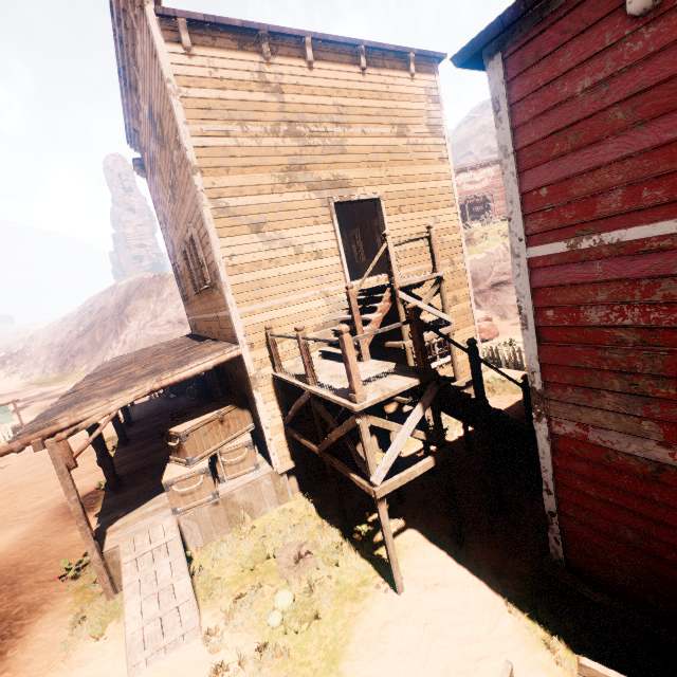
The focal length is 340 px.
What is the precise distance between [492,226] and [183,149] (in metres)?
31.9

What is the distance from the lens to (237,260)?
7.82 m

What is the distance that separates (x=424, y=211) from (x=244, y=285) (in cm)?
616

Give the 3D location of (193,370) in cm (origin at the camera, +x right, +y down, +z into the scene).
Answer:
(-320, 71, 744)

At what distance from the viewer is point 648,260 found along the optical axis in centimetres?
282

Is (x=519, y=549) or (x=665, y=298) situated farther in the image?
(x=519, y=549)

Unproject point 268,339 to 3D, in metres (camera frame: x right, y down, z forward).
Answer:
(-1.66, 0.01, 7.99)

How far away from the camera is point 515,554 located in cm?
580

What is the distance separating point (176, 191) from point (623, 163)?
10.2 m

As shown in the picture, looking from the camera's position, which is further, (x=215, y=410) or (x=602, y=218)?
(x=215, y=410)

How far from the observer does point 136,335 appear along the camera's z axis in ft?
159

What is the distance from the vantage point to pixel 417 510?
7387mm

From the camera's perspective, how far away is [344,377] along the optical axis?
6492 mm

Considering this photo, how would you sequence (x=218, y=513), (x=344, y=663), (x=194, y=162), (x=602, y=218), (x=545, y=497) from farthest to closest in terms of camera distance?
1. (x=218, y=513)
2. (x=194, y=162)
3. (x=344, y=663)
4. (x=545, y=497)
5. (x=602, y=218)

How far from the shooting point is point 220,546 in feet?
24.3

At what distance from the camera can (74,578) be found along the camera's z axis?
7.66 m

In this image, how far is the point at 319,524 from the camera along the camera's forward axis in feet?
25.1

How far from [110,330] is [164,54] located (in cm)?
5654

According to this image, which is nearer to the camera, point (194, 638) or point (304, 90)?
point (194, 638)

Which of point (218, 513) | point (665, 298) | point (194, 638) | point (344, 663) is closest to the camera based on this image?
point (665, 298)

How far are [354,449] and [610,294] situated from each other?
4.03 meters

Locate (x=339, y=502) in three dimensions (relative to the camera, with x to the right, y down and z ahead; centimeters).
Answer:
(1, 332, 682)

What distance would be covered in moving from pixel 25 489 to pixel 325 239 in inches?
599
